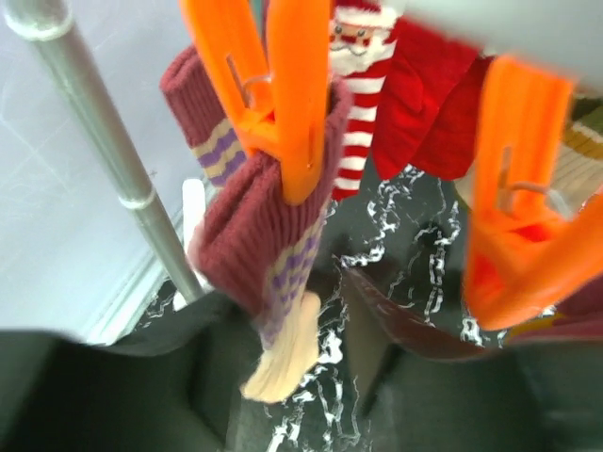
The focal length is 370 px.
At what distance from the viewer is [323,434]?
0.408m

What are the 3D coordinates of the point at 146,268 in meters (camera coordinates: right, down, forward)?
(-0.211, 0.053, 0.494)

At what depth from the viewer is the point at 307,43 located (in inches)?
2.51

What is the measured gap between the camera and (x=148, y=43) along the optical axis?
1.263 ft

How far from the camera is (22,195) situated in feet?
1.039

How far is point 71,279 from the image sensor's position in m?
0.406

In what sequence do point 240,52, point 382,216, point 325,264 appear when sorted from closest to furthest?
point 240,52 < point 325,264 < point 382,216

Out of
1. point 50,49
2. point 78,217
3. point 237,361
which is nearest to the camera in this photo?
point 237,361

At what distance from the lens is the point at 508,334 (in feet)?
1.532

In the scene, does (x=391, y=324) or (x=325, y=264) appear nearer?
(x=391, y=324)

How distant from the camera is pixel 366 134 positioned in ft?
1.120

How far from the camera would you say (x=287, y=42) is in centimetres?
6.3

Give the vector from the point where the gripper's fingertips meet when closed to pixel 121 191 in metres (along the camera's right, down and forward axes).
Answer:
(-0.112, -0.043, 0.079)

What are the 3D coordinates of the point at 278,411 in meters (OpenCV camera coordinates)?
(-0.028, 0.208, 0.417)

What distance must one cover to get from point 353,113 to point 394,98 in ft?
0.203

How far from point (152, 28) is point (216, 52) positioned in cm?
37.7

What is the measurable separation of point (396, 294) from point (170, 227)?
12.66 inches

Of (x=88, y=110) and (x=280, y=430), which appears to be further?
(x=280, y=430)

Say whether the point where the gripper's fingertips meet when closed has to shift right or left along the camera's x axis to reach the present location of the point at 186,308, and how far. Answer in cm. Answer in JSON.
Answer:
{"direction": "left", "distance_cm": 2.9}

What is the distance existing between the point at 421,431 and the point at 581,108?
0.330 meters

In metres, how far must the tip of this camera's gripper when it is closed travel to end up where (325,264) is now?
0.365

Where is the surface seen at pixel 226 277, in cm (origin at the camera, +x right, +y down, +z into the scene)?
(-1.8, 1.2, 8.8)

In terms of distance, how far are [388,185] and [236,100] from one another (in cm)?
52.5

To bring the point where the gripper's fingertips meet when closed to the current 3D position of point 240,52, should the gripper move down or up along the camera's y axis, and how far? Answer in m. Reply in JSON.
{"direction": "up", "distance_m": 0.057}

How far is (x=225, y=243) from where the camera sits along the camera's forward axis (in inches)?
3.30

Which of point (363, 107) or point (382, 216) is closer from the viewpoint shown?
point (363, 107)

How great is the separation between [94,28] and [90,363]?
37.4 cm
